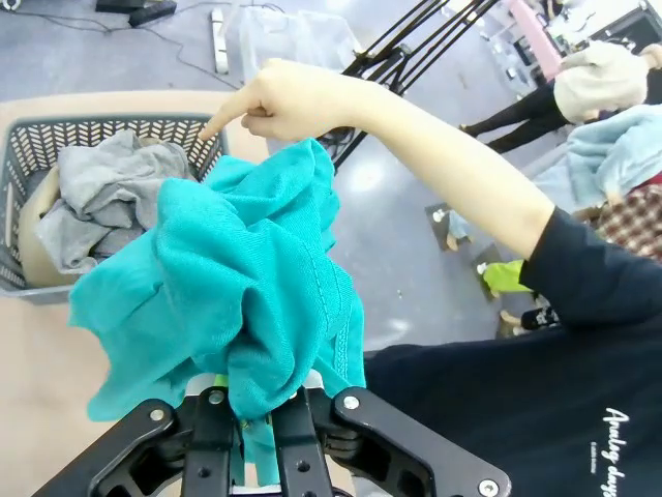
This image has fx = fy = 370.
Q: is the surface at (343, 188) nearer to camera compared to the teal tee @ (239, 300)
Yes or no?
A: no
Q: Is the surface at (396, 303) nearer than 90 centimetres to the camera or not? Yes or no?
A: no
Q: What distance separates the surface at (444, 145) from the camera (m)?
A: Approximately 0.331 metres.
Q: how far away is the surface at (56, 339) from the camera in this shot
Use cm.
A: Approximately 39.4 centimetres.
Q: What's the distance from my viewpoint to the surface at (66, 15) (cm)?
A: Close to 127.7 centimetres.
